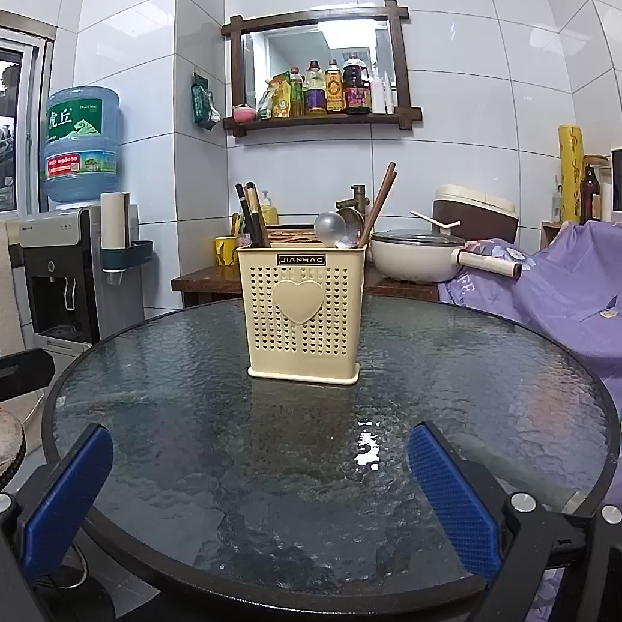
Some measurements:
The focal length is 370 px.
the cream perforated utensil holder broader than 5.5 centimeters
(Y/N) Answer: Y
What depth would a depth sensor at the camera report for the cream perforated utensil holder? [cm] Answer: 40.6
